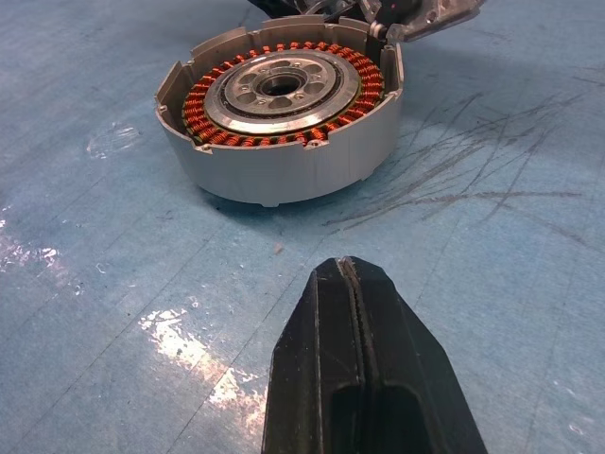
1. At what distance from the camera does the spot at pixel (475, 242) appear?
The spot at pixel (475, 242) lies at roughly 12.5 cm from the camera.
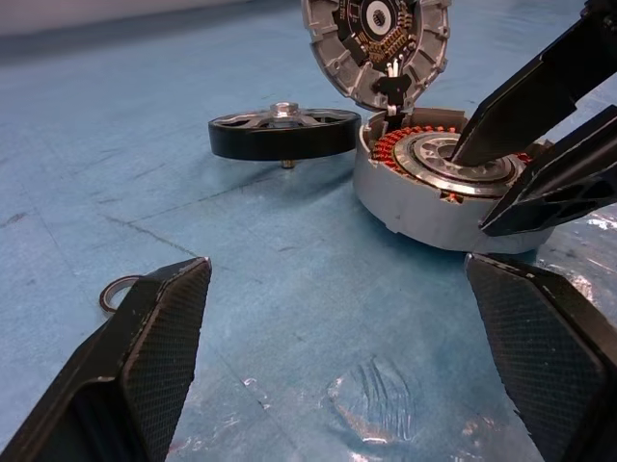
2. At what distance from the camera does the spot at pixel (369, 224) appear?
The spot at pixel (369, 224) lies at roughly 18.6 cm from the camera.
